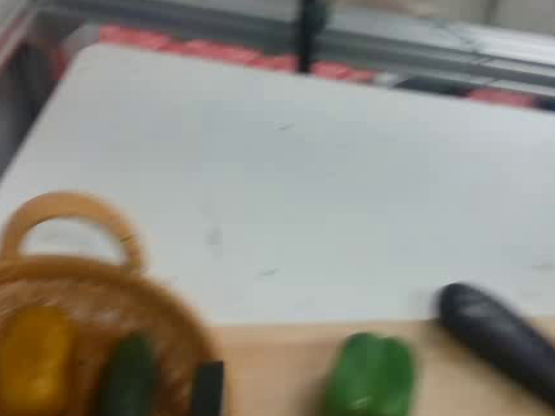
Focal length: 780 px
I want to know how far the surface at (229,103) is from the surface at (526,156). Use millimeters. No need to be exact. Use a full sentence.
Answer: A string stretched from the surface at (229,103) to the surface at (526,156) would measure 308mm.
I want to know how far the surface at (372,226) is from the surface at (193,293). Use millimeters. No need to be exact. Use a full sentence.
Answer: A string stretched from the surface at (372,226) to the surface at (193,293) would measure 179mm.
I want to know how far the surface at (25,106) is from the surface at (430,269). Use millimeters. No need to be exact. Use a full sentence.
Answer: A string stretched from the surface at (25,106) to the surface at (430,269) would measure 632mm.
Is the distance from the camera to the surface at (229,103) smaller than the distance from the camera to the surface at (372,226)?
Answer: no
